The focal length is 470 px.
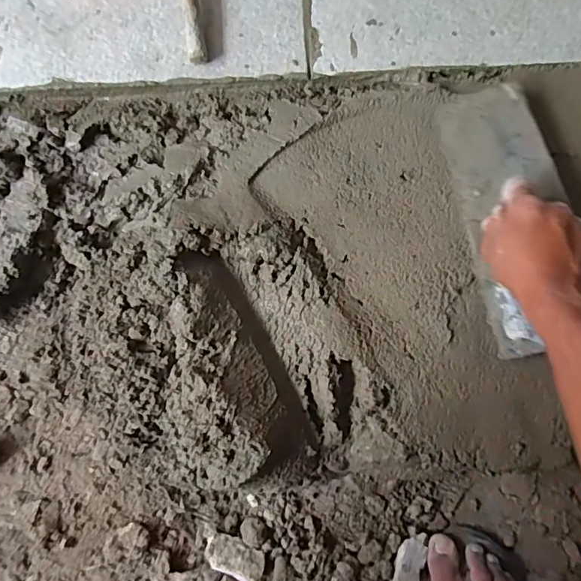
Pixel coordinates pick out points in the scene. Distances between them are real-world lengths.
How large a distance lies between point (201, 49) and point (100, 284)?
30.4 cm

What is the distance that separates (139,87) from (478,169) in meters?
0.415

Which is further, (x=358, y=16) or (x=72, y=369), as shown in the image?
(x=72, y=369)

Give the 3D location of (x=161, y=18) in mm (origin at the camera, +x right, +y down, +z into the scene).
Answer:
(-160, -340, 562)

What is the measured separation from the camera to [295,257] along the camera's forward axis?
0.526 m

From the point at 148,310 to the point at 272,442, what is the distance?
19.2cm

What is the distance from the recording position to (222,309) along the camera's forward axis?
1.695ft

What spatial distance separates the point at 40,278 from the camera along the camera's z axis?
608mm

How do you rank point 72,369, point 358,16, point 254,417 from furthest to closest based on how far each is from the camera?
1. point 72,369
2. point 358,16
3. point 254,417

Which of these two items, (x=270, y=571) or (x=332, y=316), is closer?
(x=332, y=316)

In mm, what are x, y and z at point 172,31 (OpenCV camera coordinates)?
(-145, -321, 557)

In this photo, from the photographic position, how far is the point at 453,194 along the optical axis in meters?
0.528

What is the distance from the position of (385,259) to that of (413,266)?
3.2 cm

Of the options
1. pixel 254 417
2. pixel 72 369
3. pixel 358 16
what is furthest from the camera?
pixel 72 369

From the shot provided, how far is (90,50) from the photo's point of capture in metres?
0.564

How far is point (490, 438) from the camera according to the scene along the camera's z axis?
507mm

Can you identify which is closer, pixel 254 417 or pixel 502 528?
pixel 254 417

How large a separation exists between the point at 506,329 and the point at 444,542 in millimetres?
248

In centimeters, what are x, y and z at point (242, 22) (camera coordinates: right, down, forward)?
(-5.9, -33.1, 55.3)

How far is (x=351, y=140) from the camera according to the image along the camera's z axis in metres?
0.544

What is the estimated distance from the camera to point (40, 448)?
1.985 feet

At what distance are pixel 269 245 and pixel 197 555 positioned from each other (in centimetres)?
37.0

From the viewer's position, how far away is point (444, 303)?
0.518 m
